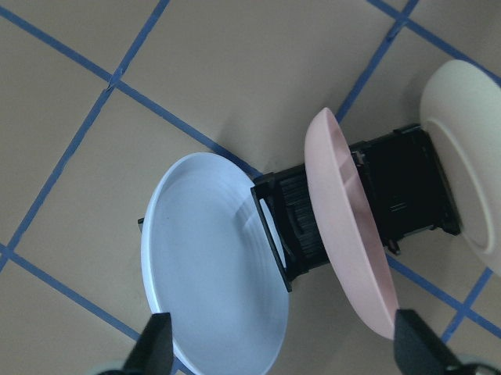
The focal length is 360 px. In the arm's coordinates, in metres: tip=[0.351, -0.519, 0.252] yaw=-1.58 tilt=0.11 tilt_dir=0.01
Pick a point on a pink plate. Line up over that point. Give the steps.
Pink plate: at (344, 234)
Going straight down, the gripper lands at: (267, 244)
Error right in the image ≈ 0.048 m
Error up in the image ≈ 0.025 m
Image right, in the arm's axes = (cos(yaw), sin(yaw)) = (cos(-1.58), sin(-1.58)) = (-0.009, -1.000)
Image up, in the arm's axes = (-sin(yaw), cos(yaw)) = (1.000, -0.009)
Move = error right × image right + error up × image up = 0.048 × (-0.009, -1.000) + 0.025 × (1.000, -0.009) = (0.025, -0.048) m
New position = tip + move = (0.351, -0.519) + (0.025, -0.048) = (0.376, -0.567) m
Length of the move = √(0.025² + (-0.048)²) = 0.054 m
Lined up before moving (within 0.02 m)? 0.054 ≥ 0.02, so no
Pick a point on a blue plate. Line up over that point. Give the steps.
Blue plate: at (211, 266)
Going straight down, the gripper lands at: (267, 244)
Error right in the image ≈ -0.053 m
Error up in the image ≈ -0.012 m
Image right, in the arm's axes = (cos(yaw), sin(yaw)) = (cos(-1.58), sin(-1.58)) = (-0.009, -1.000)
Image up, in the arm's axes = (-sin(yaw), cos(yaw)) = (1.000, -0.009)
Move = error right × image right + error up × image up = -0.053 × (-0.009, -1.000) + (-0.012) × (1.000, -0.009) = (-0.012, 0.053) m
New position = tip + move = (0.351, -0.519) + (-0.012, 0.053) = (0.339, -0.466) m
Length of the move = √((-0.012)² + 0.053²) = 0.054 m
Lined up before moving (within 0.02 m)? 0.054 ≥ 0.02, so no
